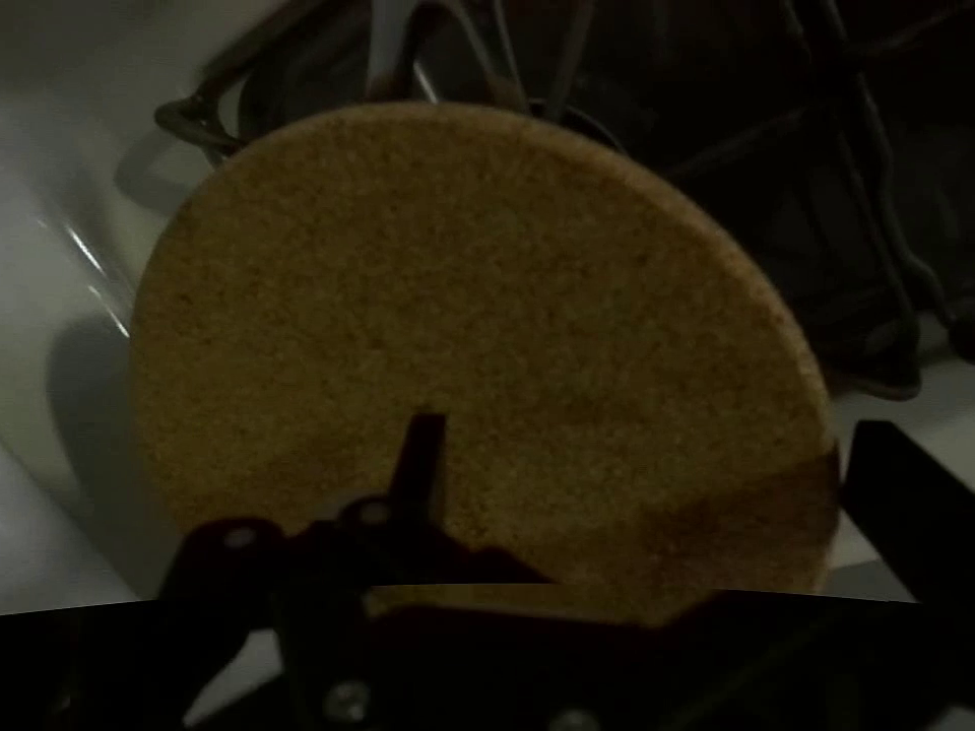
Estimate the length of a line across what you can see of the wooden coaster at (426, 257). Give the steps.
Physical size: about 16.4 cm
Opposite edges: (144, 277), (826, 417)
Size in the image = sqrt((826 - 144)^2 + (417 - 277)^2) = 696 px
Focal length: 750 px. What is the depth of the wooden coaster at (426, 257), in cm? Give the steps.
Distance = focal length * physical size / size in the image = 750 * 16.4 / 696 = 17.7 cm
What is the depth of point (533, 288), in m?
0.16
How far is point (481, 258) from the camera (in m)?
0.16
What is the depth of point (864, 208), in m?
0.24
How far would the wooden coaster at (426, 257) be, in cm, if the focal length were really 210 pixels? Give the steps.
Distance = focal length * physical size / size in the image = 210 * 16.4 / 696 = 4.9 cm
